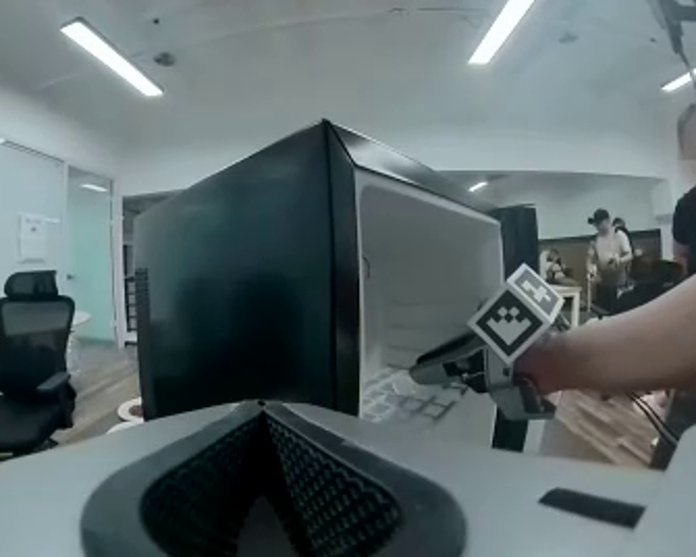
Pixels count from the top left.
Depth estimate for the point at (441,98), please.
A. 11.3 feet
B. 1.8 feet
C. 3.3 feet
D. 6.1 feet
A. 11.3 feet
Farther one, the point at (92,77) or the point at (150,348)?
A. the point at (92,77)
B. the point at (150,348)
A. the point at (92,77)
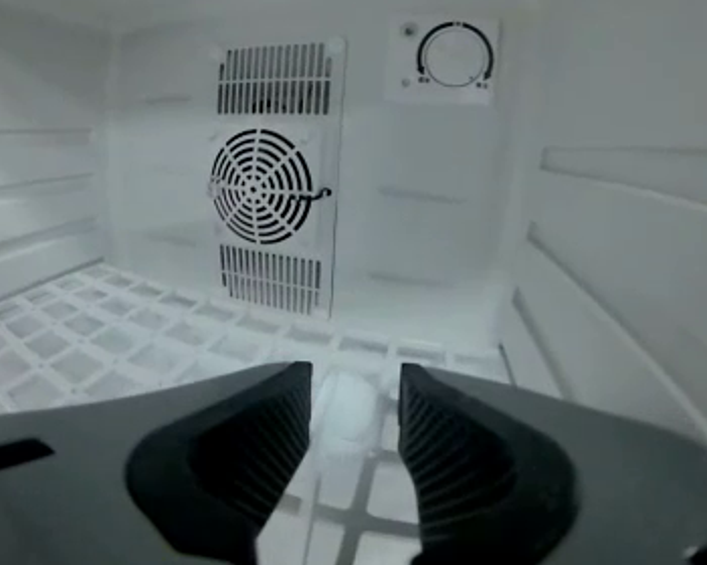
Depth estimate for the point at (556,208), please.
A. 0.7 feet
B. 0.4 feet
C. 0.3 feet
B. 0.4 feet
Farther one, the point at (85,279) or the point at (310,168)?
A. the point at (85,279)
B. the point at (310,168)
A. the point at (85,279)
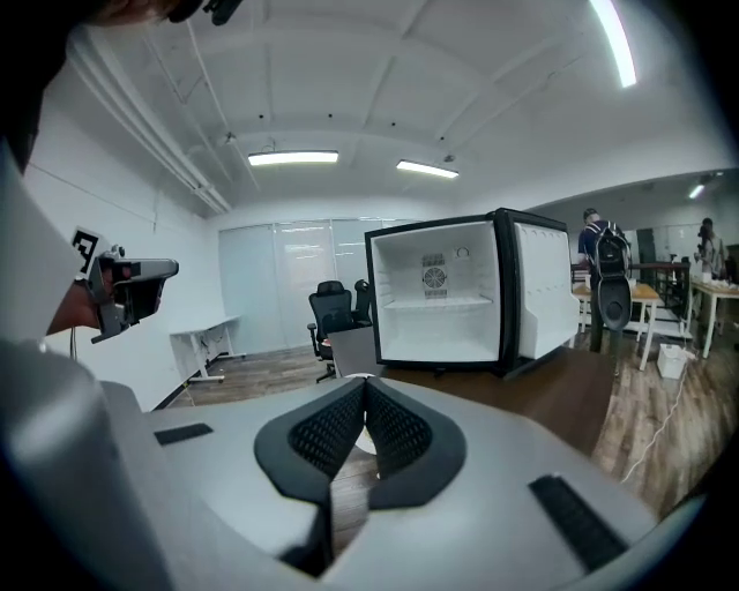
Depth estimate for the point at (361,142), please.
A. 17.1 feet
B. 8.3 feet
B. 8.3 feet
Farther one, the point at (319,253) or the point at (360,395)?
A. the point at (319,253)
B. the point at (360,395)
A. the point at (319,253)
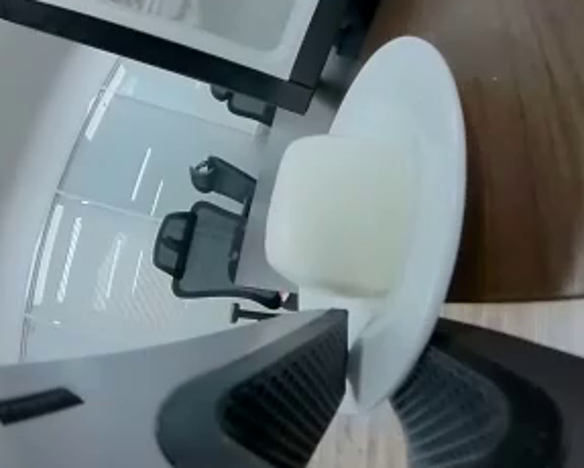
Depth estimate for the point at (289,94), please.
A. 0.7 feet
B. 1.4 feet
C. 0.4 feet
A. 0.7 feet
Farther one, the point at (141,178) or the point at (532,365)?
A. the point at (141,178)
B. the point at (532,365)
A. the point at (141,178)
